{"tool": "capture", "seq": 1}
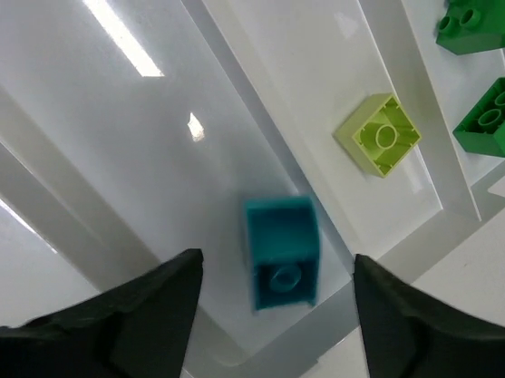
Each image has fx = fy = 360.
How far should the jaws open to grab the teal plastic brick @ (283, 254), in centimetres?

3.2

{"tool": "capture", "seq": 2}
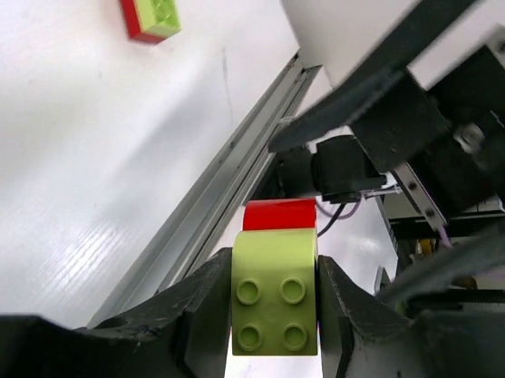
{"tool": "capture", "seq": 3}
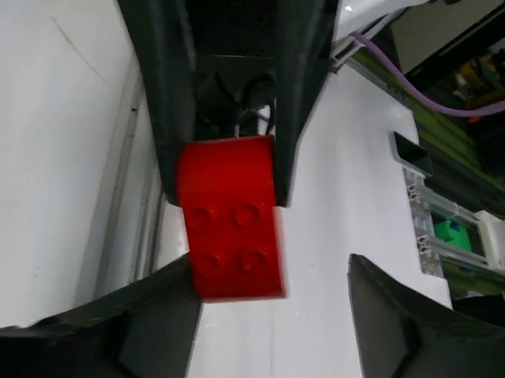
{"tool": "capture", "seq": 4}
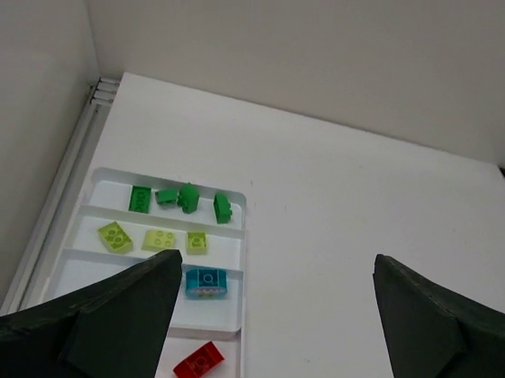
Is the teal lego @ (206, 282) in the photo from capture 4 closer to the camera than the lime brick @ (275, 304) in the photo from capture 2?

no

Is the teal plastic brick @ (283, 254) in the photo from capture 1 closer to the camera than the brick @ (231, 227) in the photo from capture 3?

no

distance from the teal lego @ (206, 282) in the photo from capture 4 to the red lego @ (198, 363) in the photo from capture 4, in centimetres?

11.4

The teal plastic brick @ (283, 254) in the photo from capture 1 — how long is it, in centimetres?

5.4

